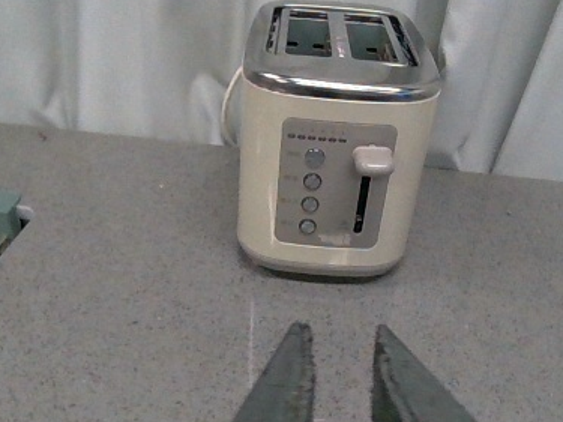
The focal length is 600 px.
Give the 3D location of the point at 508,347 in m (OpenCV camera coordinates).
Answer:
(0.178, 0.107, 0.467)

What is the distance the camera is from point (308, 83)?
1.395ft

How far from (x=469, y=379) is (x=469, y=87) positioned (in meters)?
0.35

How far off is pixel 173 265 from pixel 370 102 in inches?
8.93

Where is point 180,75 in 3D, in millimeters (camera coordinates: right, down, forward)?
(-118, -159, 711)

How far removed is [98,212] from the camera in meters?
0.60

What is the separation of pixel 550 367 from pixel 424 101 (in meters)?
0.22

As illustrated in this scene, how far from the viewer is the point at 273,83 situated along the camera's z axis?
429 millimetres

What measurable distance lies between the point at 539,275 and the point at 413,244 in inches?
4.67

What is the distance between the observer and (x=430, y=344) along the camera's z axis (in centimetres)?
46.5

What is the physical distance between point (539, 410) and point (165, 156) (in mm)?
485

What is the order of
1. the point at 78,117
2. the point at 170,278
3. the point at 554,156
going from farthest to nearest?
the point at 78,117, the point at 554,156, the point at 170,278

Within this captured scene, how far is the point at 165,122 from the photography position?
74.2 centimetres

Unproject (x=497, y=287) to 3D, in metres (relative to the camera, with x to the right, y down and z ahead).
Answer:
(0.193, 0.069, 0.534)

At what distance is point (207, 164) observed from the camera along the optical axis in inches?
27.87

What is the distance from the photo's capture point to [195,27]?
0.68 meters

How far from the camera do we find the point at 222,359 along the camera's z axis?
435 millimetres

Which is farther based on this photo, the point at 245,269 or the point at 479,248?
the point at 479,248

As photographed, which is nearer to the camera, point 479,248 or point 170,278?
point 170,278

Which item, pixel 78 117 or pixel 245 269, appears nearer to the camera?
pixel 245 269

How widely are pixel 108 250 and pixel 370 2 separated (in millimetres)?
362

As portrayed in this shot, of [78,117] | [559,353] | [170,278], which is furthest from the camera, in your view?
[78,117]

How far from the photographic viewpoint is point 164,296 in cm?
49.4
